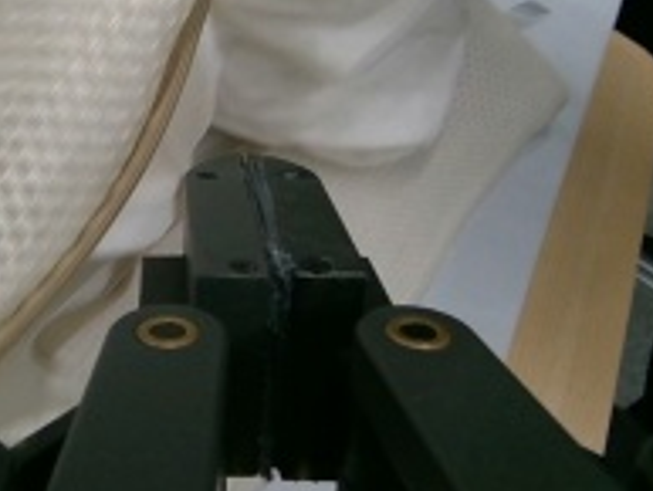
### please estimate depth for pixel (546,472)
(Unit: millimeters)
59

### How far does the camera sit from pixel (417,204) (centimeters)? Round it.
29

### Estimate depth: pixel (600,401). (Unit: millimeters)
312

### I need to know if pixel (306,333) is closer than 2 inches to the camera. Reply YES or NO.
NO

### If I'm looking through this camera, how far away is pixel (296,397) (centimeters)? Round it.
9

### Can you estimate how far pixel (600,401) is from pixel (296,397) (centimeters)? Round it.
25

